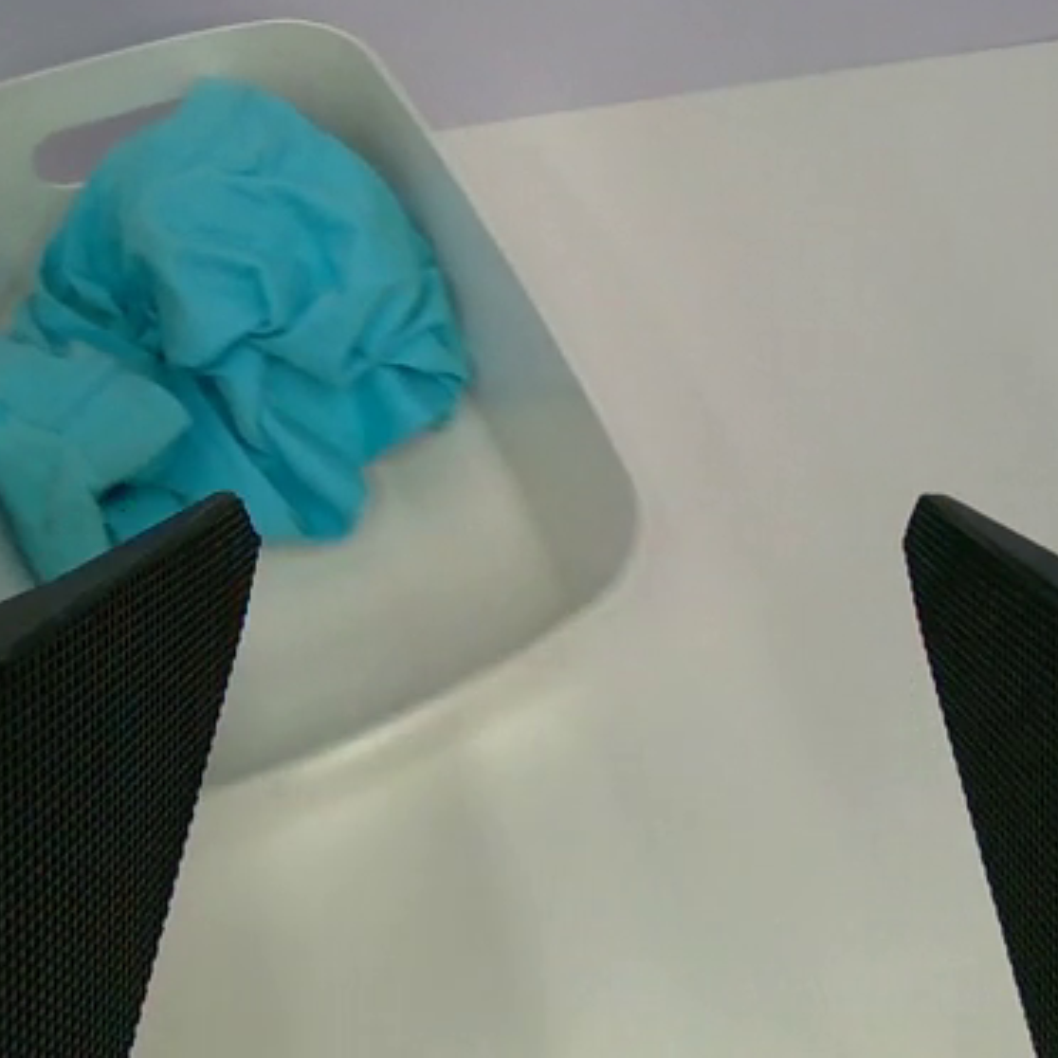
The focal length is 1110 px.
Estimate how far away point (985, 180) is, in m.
0.640
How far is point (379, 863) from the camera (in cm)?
40.6
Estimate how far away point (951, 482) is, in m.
0.527
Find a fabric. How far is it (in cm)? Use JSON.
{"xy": [234, 325], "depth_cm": 41.6}
